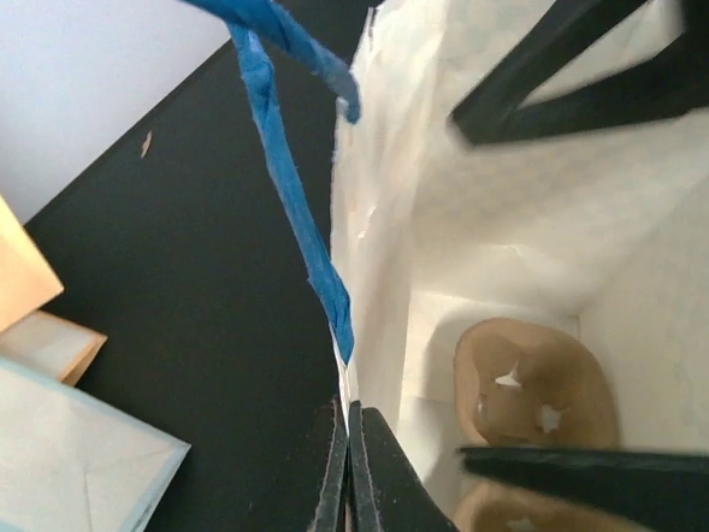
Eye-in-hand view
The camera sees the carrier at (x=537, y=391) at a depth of 12 inches.
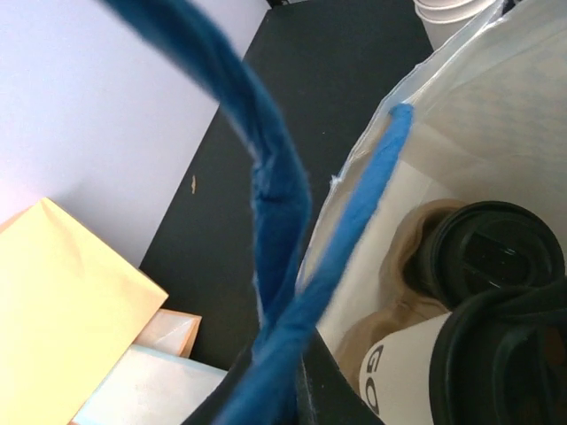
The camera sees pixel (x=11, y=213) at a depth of 19 inches.
